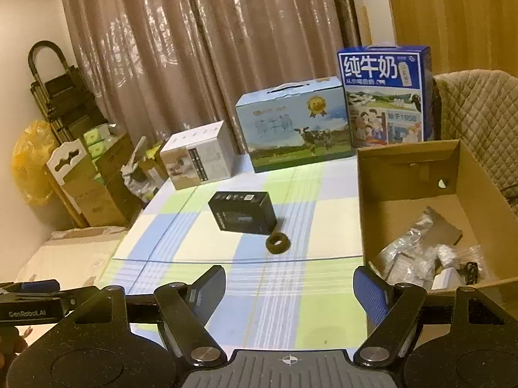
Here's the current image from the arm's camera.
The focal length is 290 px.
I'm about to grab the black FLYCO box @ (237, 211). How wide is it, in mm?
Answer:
87 millimeters
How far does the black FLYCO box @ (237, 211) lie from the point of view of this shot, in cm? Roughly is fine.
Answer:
58 centimeters
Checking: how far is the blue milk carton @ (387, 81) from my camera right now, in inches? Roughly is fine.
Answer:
25 inches
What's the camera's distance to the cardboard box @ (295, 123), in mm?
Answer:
721 millimeters
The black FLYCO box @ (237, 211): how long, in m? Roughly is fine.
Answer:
0.13 meters
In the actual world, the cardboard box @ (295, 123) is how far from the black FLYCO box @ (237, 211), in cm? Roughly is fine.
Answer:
29 centimeters
